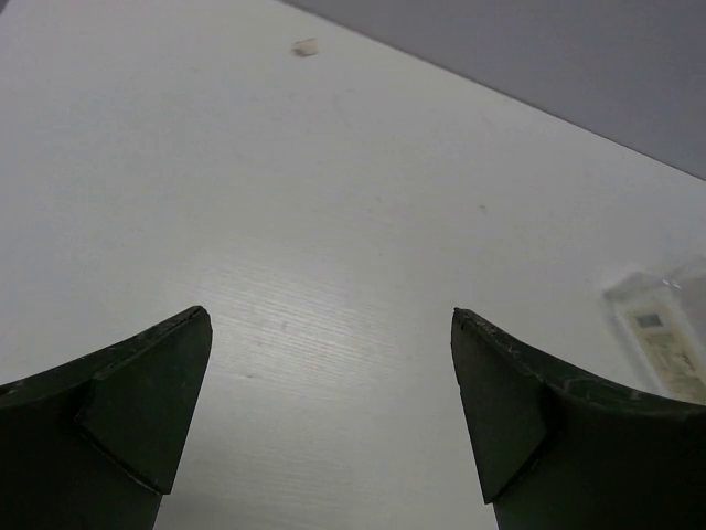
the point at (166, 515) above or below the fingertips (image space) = below
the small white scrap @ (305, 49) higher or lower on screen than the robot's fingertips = higher
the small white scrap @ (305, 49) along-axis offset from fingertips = 16 inches
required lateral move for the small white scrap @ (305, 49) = left
